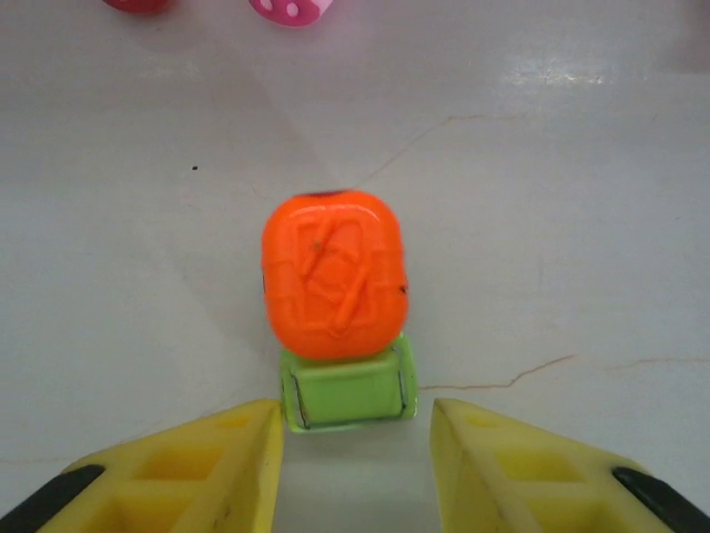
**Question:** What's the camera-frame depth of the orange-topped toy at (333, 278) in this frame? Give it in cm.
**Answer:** approx. 7.3 centimetres

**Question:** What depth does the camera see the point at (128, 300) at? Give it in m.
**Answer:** approx. 0.109 metres

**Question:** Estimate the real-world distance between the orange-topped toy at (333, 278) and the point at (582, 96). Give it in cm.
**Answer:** approx. 8.6 centimetres

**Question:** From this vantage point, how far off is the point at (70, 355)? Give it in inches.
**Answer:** approx. 4.3 inches

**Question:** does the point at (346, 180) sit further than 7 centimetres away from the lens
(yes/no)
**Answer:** yes

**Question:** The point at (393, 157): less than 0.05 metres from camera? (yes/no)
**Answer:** no

